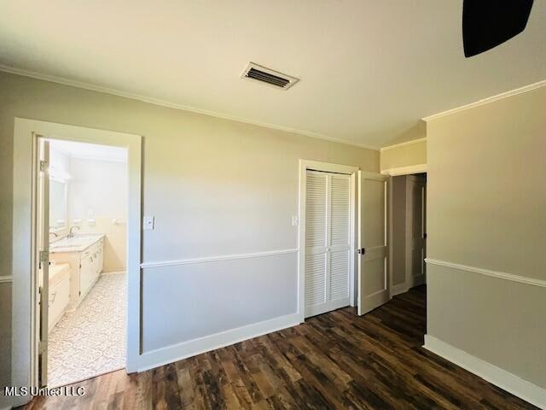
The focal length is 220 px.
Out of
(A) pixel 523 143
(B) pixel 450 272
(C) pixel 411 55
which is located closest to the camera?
(C) pixel 411 55

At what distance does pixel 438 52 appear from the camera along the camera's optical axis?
135 centimetres

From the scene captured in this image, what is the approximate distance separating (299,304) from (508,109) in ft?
9.06

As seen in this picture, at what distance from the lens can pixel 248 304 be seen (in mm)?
2459

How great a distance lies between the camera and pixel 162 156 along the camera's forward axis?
2039 millimetres

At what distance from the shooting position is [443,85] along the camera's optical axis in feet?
5.63

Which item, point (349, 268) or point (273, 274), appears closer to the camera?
point (273, 274)

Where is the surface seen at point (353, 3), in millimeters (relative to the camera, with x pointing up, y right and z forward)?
(929, 373, 1029)

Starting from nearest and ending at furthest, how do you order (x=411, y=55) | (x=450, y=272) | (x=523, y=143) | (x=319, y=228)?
(x=411, y=55)
(x=523, y=143)
(x=450, y=272)
(x=319, y=228)

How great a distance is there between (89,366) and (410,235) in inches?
184

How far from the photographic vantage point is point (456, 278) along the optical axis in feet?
6.91

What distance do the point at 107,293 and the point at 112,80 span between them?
347cm

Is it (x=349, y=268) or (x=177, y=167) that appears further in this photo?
(x=349, y=268)

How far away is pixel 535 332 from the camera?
1682 mm

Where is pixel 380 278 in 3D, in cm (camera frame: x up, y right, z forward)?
(-108, 159, 330)

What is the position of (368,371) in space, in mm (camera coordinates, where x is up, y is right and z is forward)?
(-1477, 847, 1982)

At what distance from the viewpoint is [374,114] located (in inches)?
88.7

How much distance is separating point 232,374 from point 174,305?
796 mm

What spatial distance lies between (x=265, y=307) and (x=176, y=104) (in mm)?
2324

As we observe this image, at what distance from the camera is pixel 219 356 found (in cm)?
217

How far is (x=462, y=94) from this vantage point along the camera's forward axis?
6.07 ft

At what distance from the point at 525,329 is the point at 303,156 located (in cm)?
248

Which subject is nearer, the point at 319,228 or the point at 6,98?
the point at 6,98
